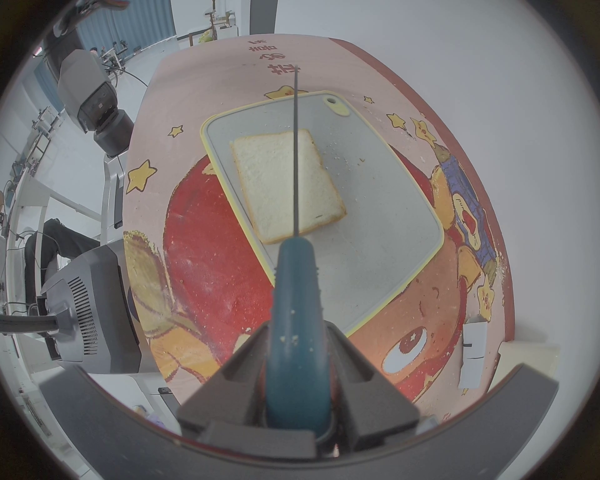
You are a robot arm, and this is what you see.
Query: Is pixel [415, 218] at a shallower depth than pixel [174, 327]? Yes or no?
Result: No
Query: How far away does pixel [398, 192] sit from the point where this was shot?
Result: About 158mm
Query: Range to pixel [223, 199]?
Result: About 129mm
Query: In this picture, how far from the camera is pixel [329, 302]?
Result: About 121mm
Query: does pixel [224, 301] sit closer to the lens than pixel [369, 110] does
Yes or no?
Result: Yes
